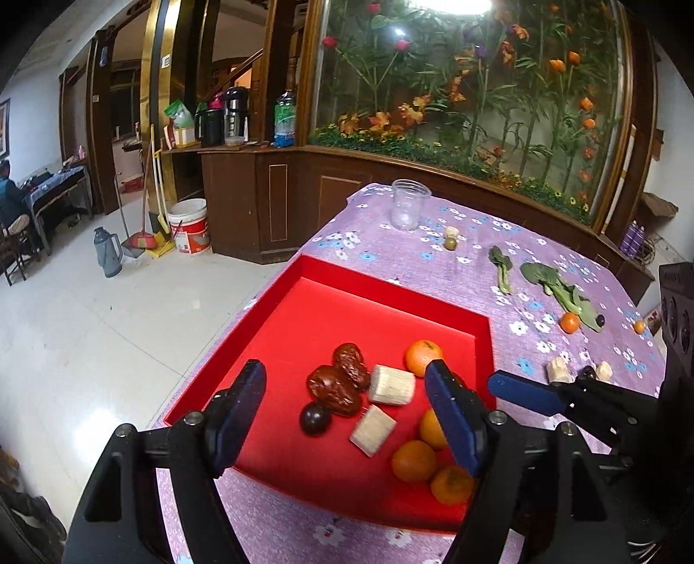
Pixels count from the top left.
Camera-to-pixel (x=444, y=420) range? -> 0.086 metres
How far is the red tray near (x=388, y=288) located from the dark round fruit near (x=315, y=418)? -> 0.170 metres
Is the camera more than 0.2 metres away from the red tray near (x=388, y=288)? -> yes
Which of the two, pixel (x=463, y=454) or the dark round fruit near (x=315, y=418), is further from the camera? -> the dark round fruit near (x=315, y=418)
